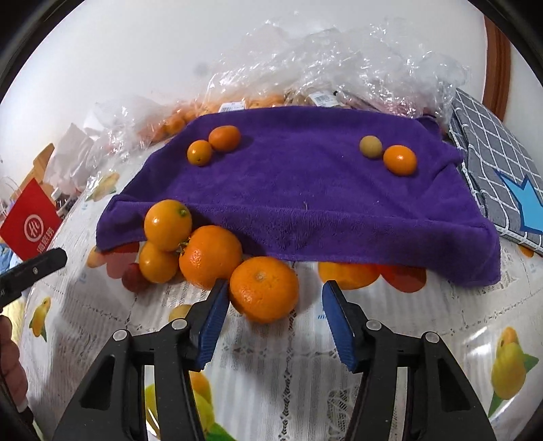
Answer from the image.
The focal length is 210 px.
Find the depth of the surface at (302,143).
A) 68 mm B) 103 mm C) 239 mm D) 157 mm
C
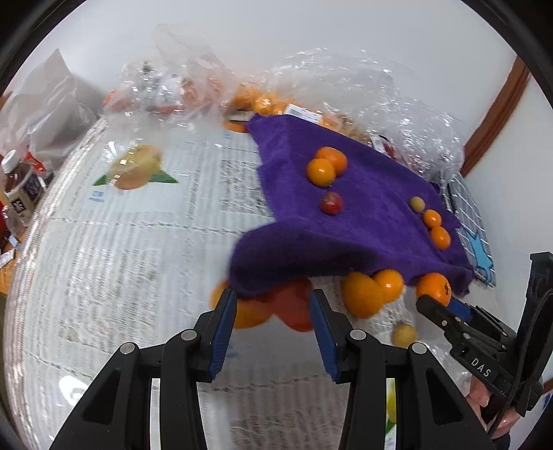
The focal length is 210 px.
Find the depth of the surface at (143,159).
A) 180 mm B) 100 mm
A
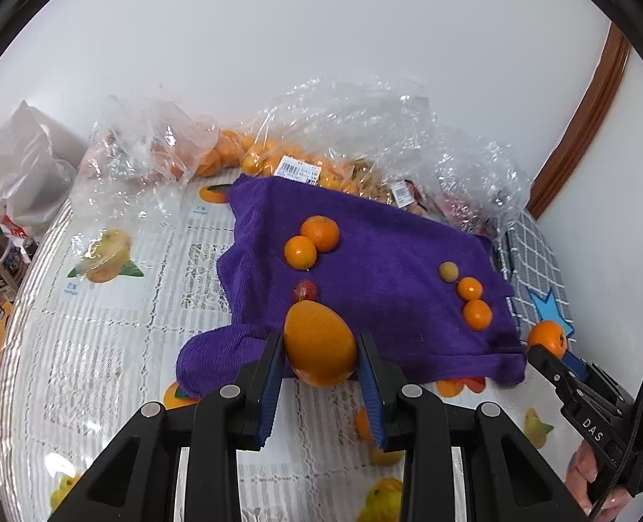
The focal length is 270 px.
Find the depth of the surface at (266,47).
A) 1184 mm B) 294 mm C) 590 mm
B
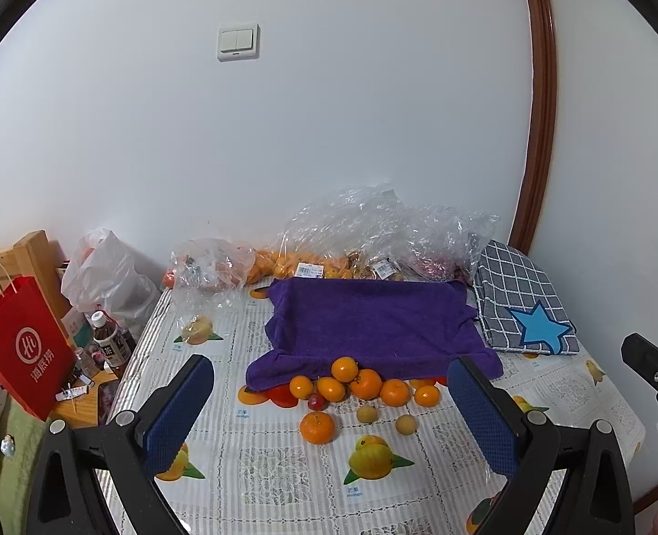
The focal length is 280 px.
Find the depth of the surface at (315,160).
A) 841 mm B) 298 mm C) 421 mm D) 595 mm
D
